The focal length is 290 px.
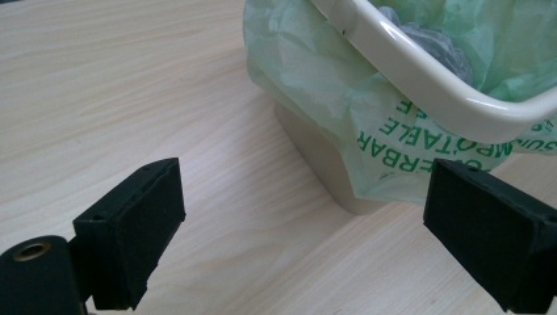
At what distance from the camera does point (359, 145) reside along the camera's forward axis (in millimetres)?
137

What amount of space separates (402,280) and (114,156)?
0.821 feet

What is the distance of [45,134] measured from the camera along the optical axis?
9.28 inches

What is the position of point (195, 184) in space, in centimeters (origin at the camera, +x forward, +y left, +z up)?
(23.2, 6.8, -2.2)

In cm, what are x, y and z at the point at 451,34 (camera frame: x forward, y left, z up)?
(21.0, -12.8, 9.2)

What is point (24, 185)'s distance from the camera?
0.701 feet

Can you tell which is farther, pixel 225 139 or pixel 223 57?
pixel 223 57

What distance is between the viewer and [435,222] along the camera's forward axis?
8.8 centimetres

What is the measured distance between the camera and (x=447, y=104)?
11.2cm

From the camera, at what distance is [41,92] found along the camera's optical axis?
25.5 centimetres

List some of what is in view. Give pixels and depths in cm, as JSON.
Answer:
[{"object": "green lettering", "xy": [422, 139], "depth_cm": 11.9}]

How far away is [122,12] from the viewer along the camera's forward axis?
319mm

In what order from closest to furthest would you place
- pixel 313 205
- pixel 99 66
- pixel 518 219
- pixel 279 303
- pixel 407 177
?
pixel 518 219, pixel 407 177, pixel 279 303, pixel 313 205, pixel 99 66

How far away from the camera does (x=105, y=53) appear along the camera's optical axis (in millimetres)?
287

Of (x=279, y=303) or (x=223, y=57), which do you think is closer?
(x=279, y=303)

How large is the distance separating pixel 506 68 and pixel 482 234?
188 mm

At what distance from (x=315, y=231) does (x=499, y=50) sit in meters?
0.188

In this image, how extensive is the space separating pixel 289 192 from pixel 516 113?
16.3 cm
